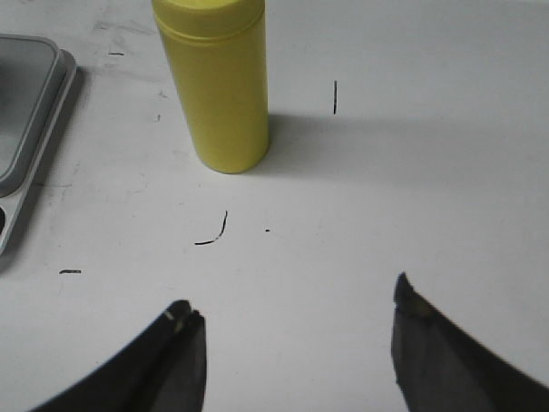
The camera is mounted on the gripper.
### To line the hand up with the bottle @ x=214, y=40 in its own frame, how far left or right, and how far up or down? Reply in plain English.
The sideways and vertical offset from the gripper's axis to the bottle @ x=214, y=40 is 4.3 cm to the left and 7.0 cm up.

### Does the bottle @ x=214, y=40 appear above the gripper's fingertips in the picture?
Yes.

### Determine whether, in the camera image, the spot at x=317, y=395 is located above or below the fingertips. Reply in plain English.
In the camera image, the spot at x=317, y=395 is below the fingertips.

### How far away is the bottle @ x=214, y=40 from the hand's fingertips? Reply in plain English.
The distance from the fingertips to the bottle @ x=214, y=40 is 17.9 cm.

